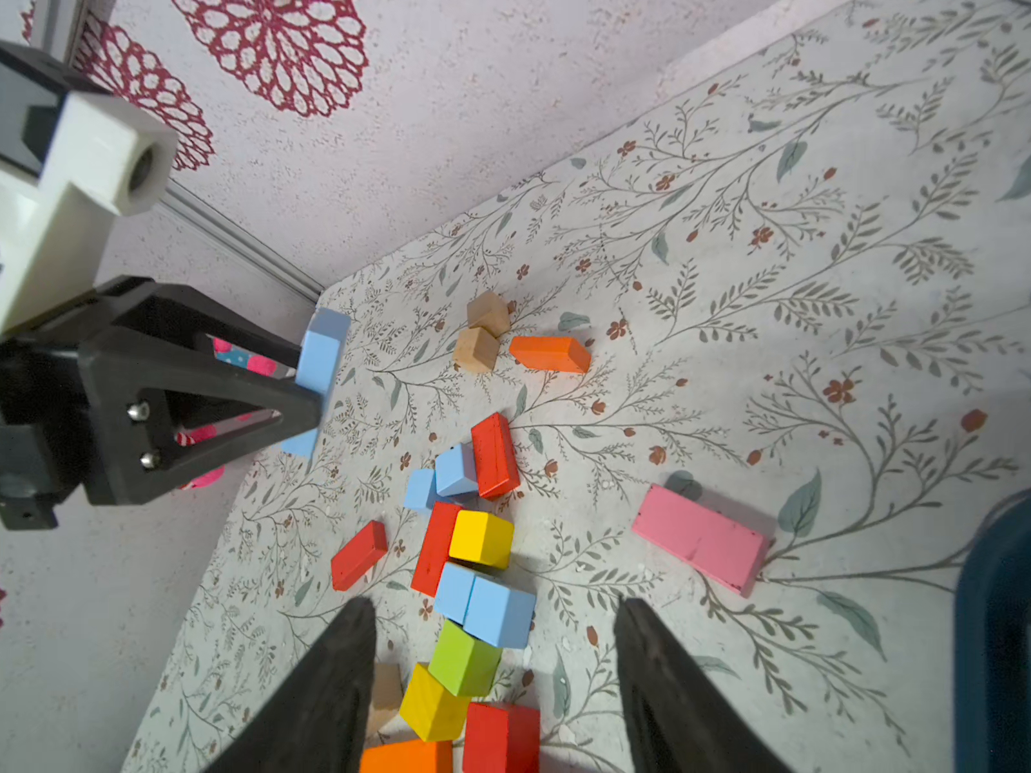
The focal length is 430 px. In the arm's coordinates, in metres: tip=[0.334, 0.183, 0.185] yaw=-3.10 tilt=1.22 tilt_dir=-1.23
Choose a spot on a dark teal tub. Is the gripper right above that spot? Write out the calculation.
Dark teal tub: at (995, 587)
Going straight down, the gripper lands at: (735, 682)
Offset right in the image ≈ 0.093 m
Offset up in the image ≈ 0.013 m
Image right, in the arm's axes = (cos(yaw), sin(yaw)) = (cos(-3.10), sin(-3.10)) = (-0.999, -0.042)
Image up, in the arm's axes = (-sin(yaw), cos(yaw)) = (0.042, -0.999)
Move = offset right × image right + offset up × image up = 0.093 × (-0.999, -0.042) + 0.013 × (0.042, -0.999) = (-0.092, -0.017) m
Target = tip + move = (0.334, 0.183) + (-0.092, -0.017) = (0.242, 0.166) m
Length of the move = √((-0.092)² + (-0.017)²) = 0.094 m
Lined up (within 0.02 m)? 0.094 ≥ 0.02, so no
